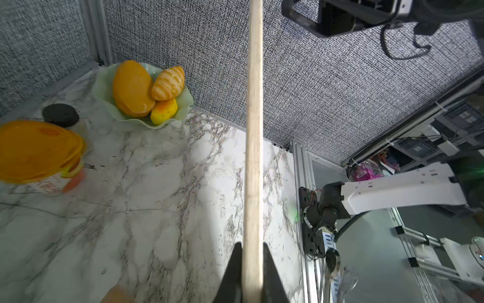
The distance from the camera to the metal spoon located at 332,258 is 45.8cm.
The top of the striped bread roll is 10.9cm above the table.
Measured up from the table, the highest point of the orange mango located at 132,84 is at 9.3cm.
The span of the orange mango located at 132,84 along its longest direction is 13.7cm.
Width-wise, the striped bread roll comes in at 8.8cm.
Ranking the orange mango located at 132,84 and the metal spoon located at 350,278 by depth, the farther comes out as the metal spoon.
